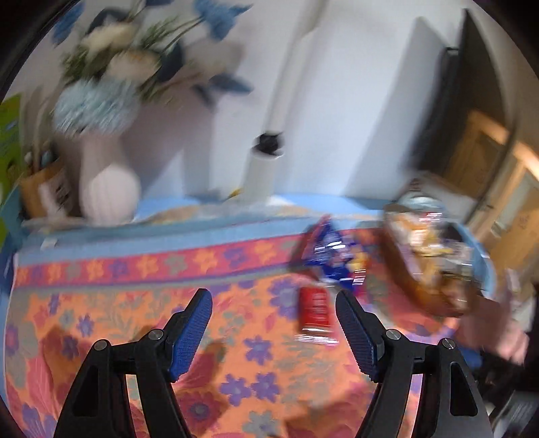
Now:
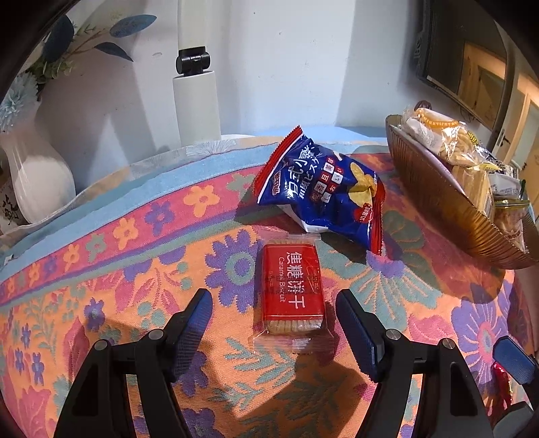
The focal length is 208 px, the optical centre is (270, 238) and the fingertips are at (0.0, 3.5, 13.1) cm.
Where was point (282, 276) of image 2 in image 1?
[311, 304]
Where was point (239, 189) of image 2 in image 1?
[288, 249]
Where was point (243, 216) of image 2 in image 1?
[290, 267]
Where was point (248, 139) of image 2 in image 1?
[291, 208]
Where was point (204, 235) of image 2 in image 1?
[267, 275]
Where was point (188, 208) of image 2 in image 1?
[257, 255]
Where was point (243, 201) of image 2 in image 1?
[291, 258]
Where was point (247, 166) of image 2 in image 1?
[293, 233]
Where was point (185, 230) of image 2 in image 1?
[254, 270]
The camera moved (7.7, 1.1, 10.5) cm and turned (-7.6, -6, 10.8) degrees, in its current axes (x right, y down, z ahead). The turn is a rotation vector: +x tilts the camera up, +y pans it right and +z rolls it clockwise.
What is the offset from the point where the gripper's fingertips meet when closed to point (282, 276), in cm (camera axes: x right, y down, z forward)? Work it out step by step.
In image 1: (311, 304)
Lens distortion: too large to triangulate
Depth ≈ 12.3 cm
Right of the camera = (x − centre x) × depth ÷ focal length = (282 − 270) × 12.3 ÷ 208 = 0.7 cm
Down from the camera = (y − centre y) × depth ÷ focal length = (276 − 238) × 12.3 ÷ 208 = 2.2 cm
Offset = (right, down, depth) − fingertips = (0.7, 2.2, 12.3) − (0.0, 3.5, 13.1) = (0.7, -1.3, -0.8) cm
Between the fingers? maybe
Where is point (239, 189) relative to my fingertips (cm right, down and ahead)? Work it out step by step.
In image 1: (288, 249)
Lens distortion: small
Without the rotation = (288, 249) rotated by (7.6, 6, -10.8) degrees = (309, 216)
Shift in x = 309 − 239 = 70 px
Pixels from centre = 309 − 270 = 39 px
Depth = (focal length × move right − pixels from centre × move ahead) ÷ shift = (208 × 7.7 − 39 × 10.5) ÷ 70 = (1601.6 − 409.5) ÷ 70 = 1192.1 ÷ 70 = 17.0 cm
Right of the camera ≈ -2.7 cm
Down from the camera ≈ -4.1 cm
Offset = (right, down, depth) − fingertips = (-2.7, -4.1, 17.0) − (0.0, 3.5, 13.1) = (-2.7, -7.6, 3.9) cm
Between the fingers? no
